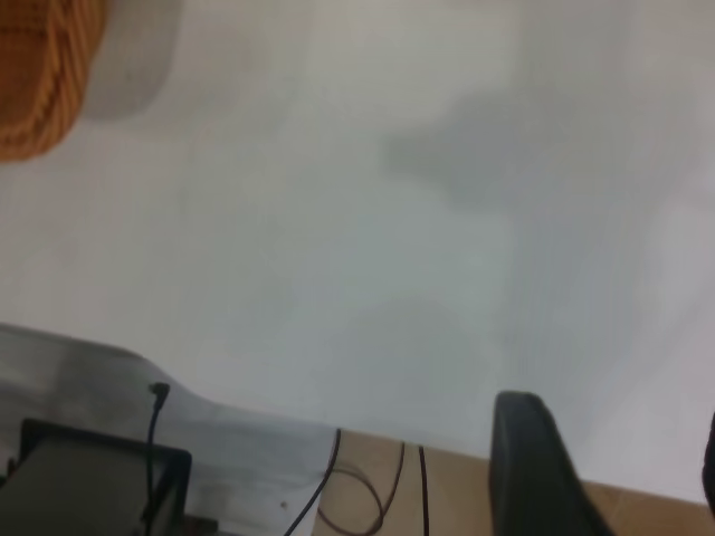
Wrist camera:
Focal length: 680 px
d(the dark box at pixel 95,480, the basket at pixel 46,77):
0.59 m
estimated depth of the dark box at pixel 95,480:
0.73 m
true distance the surface at 444,518 to the surface at 602,414:
0.69 m
the surface at 444,518 observed depth:
1.02 m
depth to the surface at 602,414:
0.39 m
